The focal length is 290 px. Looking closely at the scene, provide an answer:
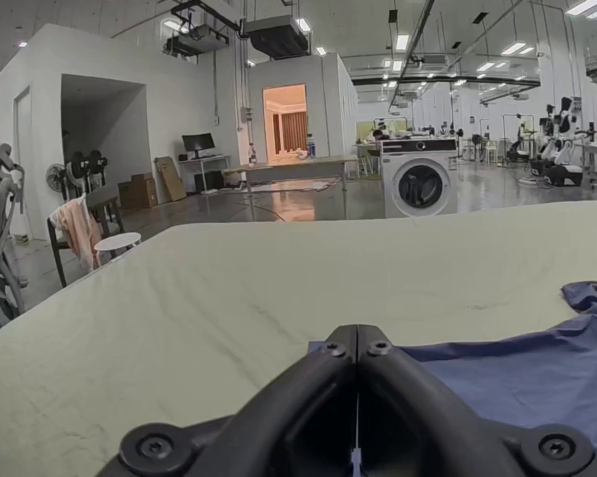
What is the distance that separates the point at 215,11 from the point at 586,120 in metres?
8.44

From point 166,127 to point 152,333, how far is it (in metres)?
6.02

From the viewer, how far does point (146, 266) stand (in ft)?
2.52

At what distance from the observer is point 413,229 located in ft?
2.86

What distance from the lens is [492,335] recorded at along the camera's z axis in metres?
0.36

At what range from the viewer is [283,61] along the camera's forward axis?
639.0cm

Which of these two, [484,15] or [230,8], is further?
[484,15]

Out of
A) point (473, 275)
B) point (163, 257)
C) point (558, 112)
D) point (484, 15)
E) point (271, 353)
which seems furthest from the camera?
point (484, 15)

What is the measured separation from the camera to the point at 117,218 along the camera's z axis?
2.14 meters

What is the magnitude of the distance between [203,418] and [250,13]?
25.970 feet

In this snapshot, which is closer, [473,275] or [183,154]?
[473,275]

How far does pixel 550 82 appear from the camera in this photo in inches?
168.90

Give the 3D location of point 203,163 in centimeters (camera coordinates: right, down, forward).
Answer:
(-208.2, -153.8, 593.4)

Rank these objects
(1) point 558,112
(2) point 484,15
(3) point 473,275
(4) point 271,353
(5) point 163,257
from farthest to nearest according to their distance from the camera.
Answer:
1. (2) point 484,15
2. (1) point 558,112
3. (5) point 163,257
4. (3) point 473,275
5. (4) point 271,353

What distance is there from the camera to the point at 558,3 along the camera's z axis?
3.29m

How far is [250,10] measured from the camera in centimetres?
564.6

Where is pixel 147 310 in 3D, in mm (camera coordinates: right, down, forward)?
(-316, 154, 551)

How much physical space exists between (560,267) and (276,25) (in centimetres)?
621.7

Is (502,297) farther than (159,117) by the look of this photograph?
No

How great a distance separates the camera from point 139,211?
4.95 m

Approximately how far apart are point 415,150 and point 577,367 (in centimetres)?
199.6

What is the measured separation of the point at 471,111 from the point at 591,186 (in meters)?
4.27

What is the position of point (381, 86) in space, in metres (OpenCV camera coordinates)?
(2.218, -4.276, 7.160)
